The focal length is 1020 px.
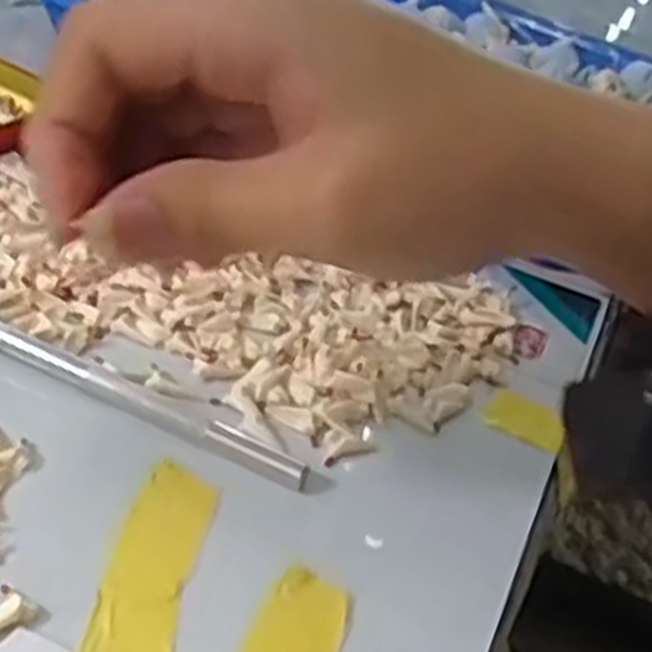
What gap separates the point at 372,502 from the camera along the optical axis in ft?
0.92

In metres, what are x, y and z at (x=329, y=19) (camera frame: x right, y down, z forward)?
(0.001, -0.059, 0.196)

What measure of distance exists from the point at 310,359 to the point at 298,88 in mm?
133

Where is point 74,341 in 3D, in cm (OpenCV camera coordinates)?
(-7.6, 0.5, 30.7)

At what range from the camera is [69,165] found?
20.8cm

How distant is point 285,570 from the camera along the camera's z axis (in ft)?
0.83

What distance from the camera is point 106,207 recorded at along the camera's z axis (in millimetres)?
210

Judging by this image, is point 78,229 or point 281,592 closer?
point 78,229

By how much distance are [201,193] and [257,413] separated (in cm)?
10.1

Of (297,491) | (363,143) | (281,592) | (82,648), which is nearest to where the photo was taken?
(363,143)

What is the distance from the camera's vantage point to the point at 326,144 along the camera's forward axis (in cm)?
19.8

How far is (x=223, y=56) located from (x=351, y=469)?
132 millimetres

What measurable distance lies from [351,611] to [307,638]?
15 millimetres

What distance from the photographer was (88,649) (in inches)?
8.70

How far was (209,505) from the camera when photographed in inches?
10.41

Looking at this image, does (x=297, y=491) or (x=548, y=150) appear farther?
(x=297, y=491)

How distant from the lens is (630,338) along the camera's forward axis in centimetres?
26.4

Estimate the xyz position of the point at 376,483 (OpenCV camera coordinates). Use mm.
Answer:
(14, 44, 286)

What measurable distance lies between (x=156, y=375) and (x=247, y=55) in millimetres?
127

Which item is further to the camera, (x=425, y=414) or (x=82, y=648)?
(x=425, y=414)

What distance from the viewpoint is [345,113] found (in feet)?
0.64

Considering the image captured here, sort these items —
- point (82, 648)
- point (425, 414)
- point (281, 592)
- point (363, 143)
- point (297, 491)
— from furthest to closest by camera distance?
point (425, 414) > point (297, 491) > point (281, 592) > point (82, 648) > point (363, 143)

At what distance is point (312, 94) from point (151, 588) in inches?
4.72
